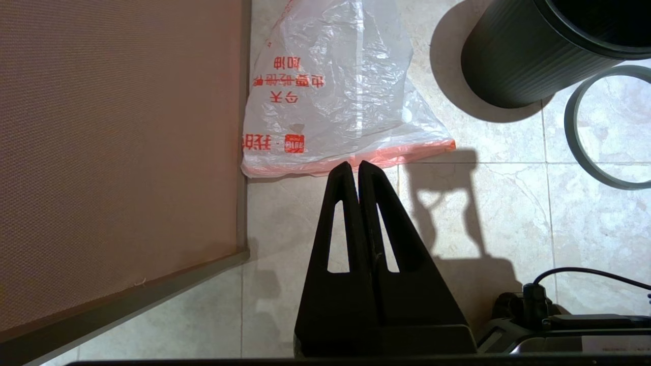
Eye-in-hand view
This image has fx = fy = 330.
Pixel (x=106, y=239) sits 248 millimeters from the camera.
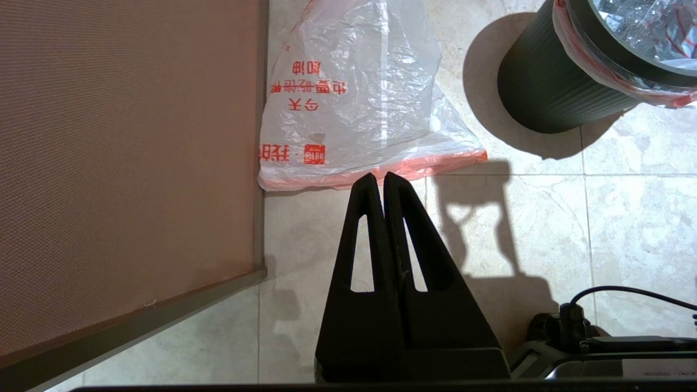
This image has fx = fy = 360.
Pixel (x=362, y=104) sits 577 millimeters from the camera.
